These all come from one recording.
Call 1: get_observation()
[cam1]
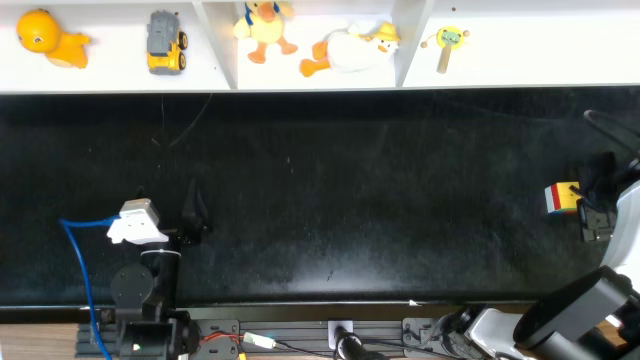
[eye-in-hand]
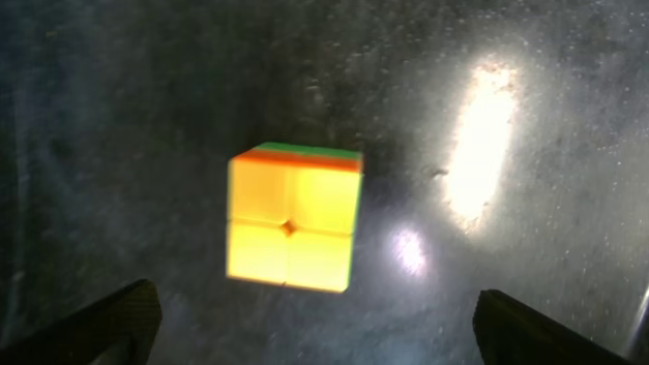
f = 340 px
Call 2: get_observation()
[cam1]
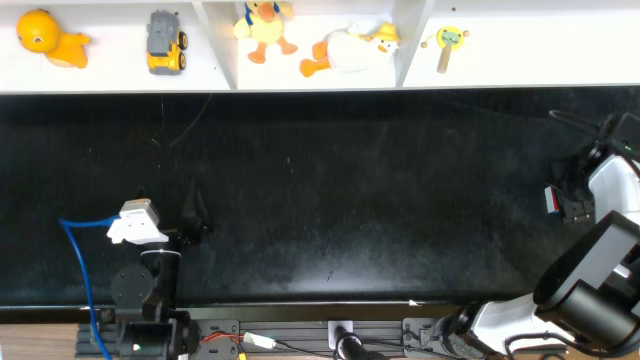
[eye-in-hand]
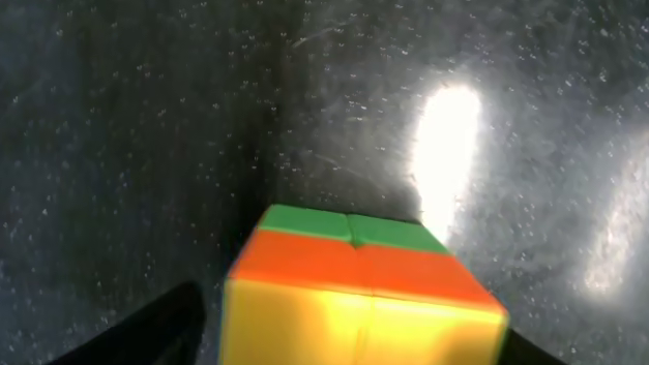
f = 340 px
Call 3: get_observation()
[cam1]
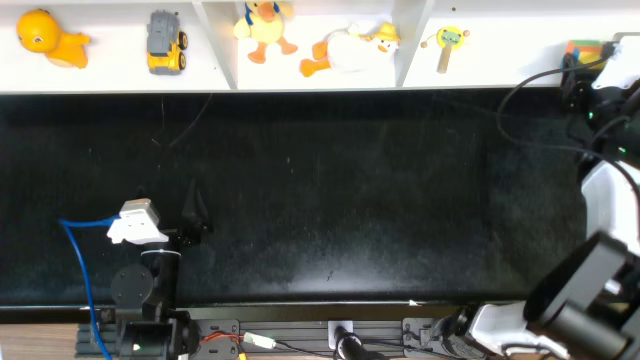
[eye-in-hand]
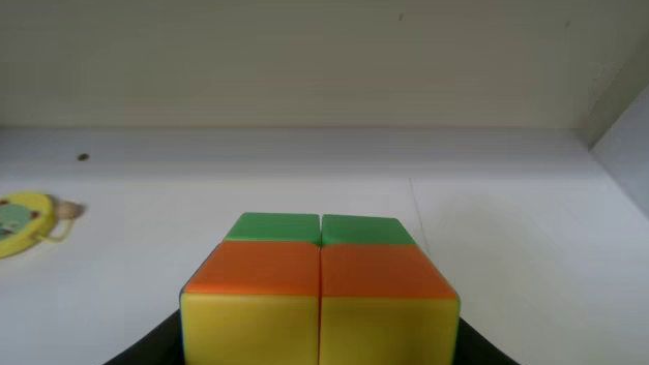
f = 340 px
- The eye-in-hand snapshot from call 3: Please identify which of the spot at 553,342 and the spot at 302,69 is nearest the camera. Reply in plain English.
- It looks like the spot at 553,342 is nearer.
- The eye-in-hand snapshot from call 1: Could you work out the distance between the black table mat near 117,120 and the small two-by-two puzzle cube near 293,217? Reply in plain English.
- I get 12.5 cm.
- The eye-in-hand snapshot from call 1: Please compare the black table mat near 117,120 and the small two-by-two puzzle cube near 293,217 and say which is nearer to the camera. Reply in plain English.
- Looks like the small two-by-two puzzle cube.
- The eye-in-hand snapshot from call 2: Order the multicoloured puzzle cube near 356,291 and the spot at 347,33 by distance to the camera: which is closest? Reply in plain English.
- The multicoloured puzzle cube near 356,291, by the look of it.
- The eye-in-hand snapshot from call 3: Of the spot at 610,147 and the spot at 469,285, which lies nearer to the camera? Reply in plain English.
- The spot at 469,285 is nearer.
